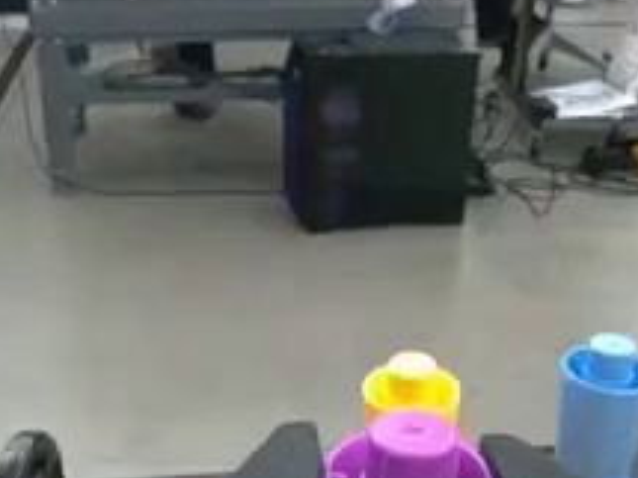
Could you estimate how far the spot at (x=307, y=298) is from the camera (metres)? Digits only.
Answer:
2.30
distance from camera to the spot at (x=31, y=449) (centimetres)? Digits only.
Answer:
29
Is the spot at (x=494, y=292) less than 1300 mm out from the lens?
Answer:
No.
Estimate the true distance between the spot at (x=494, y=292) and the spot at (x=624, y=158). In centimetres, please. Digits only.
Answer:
111
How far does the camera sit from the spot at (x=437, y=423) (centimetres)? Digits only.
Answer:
10
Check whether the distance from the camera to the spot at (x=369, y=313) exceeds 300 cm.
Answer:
No.
